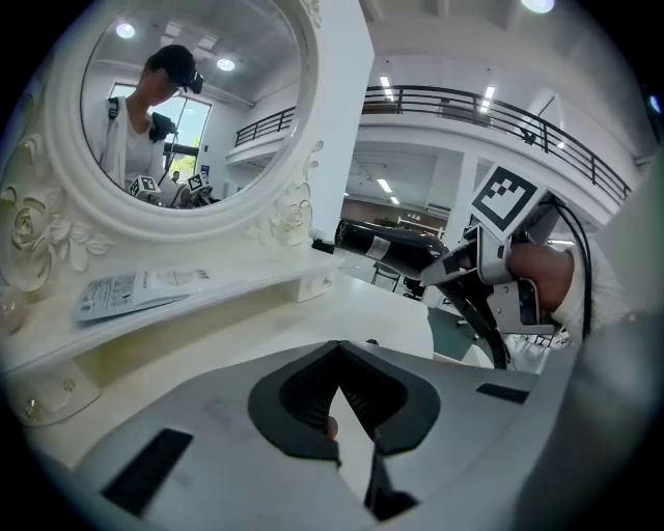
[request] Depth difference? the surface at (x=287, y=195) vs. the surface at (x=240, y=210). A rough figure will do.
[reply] 9 cm
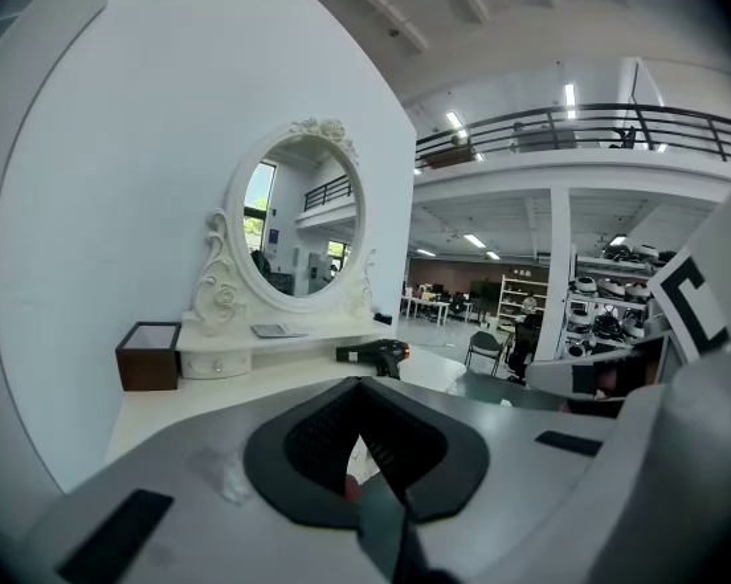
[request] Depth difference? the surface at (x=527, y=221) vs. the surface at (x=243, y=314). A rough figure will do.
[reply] 256 cm
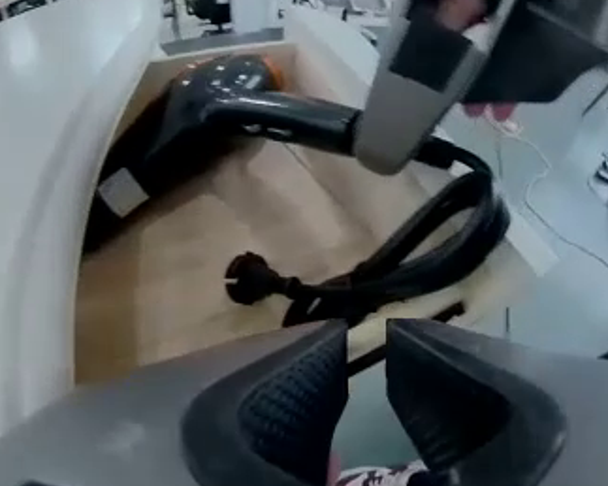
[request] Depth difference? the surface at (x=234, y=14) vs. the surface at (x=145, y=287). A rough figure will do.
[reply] 158 cm
